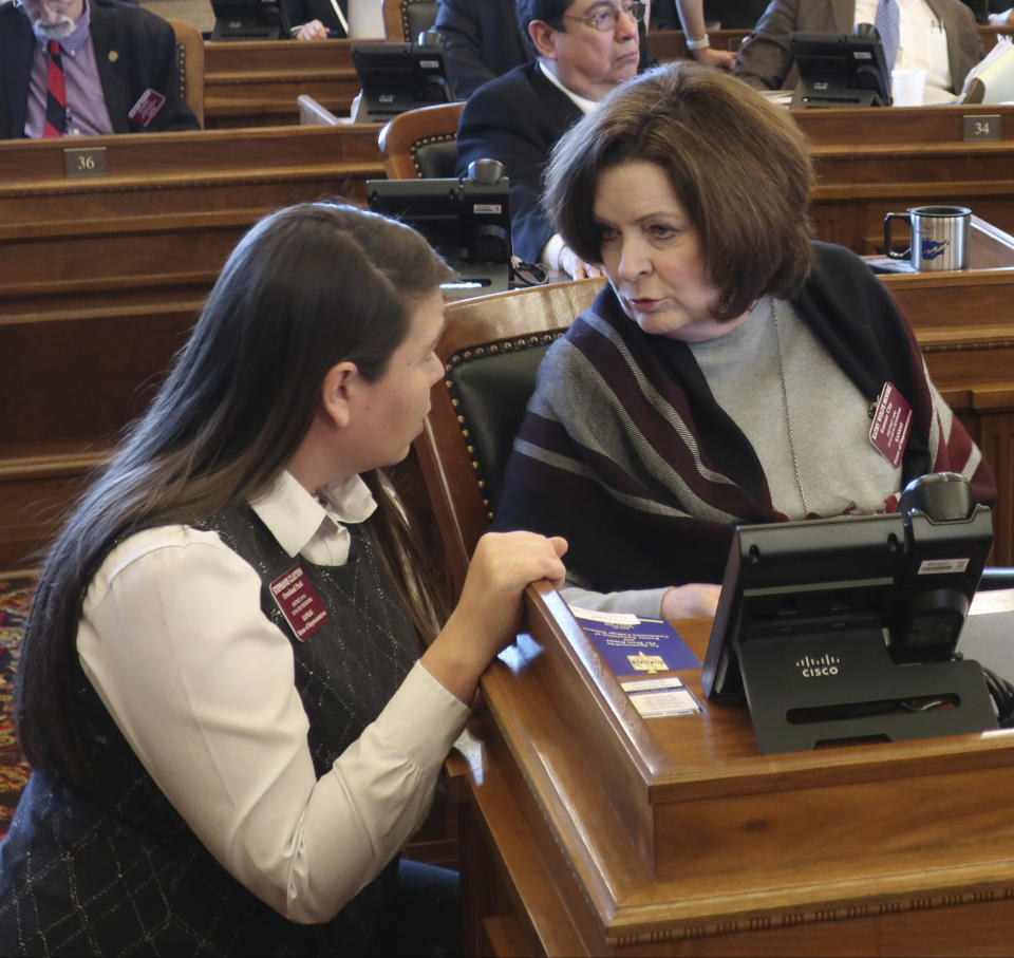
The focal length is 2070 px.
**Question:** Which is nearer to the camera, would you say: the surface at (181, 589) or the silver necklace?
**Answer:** the surface at (181, 589)

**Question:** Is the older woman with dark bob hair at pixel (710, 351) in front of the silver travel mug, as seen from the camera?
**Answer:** yes

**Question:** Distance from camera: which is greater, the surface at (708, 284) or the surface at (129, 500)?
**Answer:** the surface at (708, 284)

